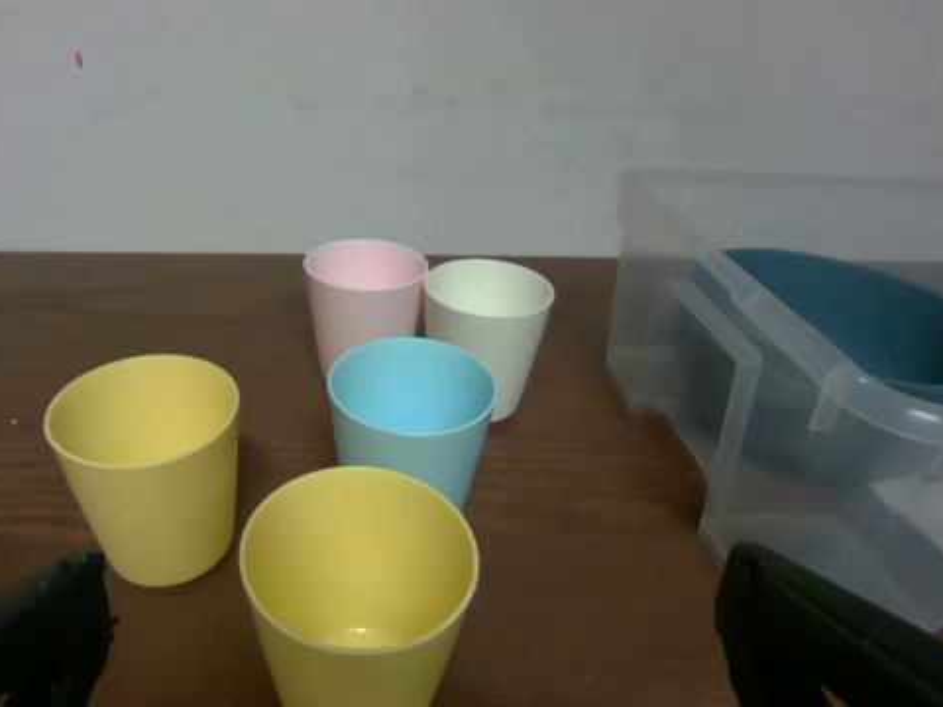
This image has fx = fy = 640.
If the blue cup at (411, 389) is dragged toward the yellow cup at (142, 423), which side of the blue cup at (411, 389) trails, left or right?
right
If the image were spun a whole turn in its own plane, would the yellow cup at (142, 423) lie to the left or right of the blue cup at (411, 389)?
left
